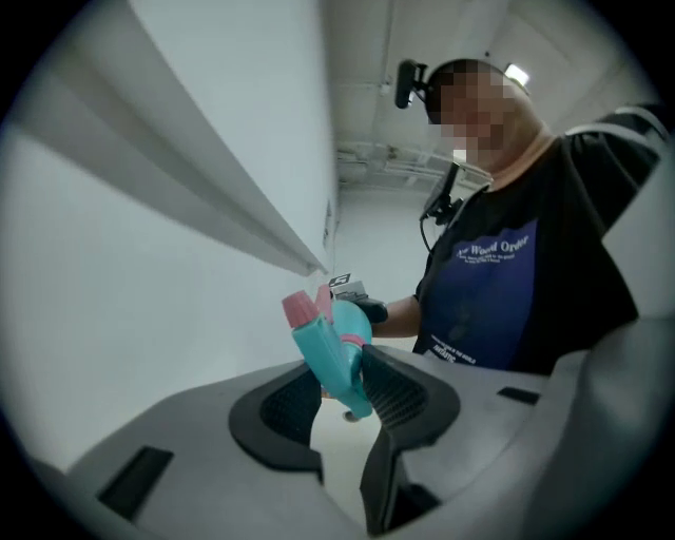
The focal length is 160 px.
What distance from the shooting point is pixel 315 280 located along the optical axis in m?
1.934

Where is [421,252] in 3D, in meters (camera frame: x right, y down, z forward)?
(1.355, -0.282, 2.552)

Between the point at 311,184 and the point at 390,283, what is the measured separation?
193.8cm

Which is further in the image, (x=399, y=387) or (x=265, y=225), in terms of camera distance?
(x=265, y=225)

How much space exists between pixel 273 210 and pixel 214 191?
0.221 metres

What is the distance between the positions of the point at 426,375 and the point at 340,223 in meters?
2.726

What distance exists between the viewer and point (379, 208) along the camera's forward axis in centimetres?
269.2

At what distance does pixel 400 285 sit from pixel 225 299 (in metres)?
2.379

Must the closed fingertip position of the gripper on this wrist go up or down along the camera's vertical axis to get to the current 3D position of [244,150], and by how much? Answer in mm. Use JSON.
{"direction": "up", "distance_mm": 356}

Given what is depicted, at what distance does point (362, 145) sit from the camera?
1.791 meters

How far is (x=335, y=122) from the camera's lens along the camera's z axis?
1.523 m

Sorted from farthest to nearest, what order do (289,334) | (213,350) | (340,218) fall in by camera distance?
(340,218)
(289,334)
(213,350)

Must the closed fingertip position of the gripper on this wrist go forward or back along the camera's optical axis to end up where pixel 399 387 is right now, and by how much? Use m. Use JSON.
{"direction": "back", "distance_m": 0.040}

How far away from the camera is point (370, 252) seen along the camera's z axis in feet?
8.395

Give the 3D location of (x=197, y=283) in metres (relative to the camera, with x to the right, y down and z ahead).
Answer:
(-0.447, 0.044, 0.397)

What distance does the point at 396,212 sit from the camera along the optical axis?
2675 millimetres

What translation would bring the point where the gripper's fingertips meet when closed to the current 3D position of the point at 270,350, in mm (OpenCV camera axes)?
(-474, 482, 821)

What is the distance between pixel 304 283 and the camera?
1.682m

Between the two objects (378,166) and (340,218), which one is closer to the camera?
(378,166)

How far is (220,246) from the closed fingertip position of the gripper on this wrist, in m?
0.597

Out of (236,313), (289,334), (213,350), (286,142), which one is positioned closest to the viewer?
(213,350)

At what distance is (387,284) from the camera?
2465mm

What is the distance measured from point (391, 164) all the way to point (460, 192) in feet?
3.979

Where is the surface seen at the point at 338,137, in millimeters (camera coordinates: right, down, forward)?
(-49, -1715, 1736)

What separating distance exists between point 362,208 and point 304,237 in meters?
2.024

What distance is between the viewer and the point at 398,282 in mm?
2470

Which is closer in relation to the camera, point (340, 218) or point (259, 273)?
point (259, 273)
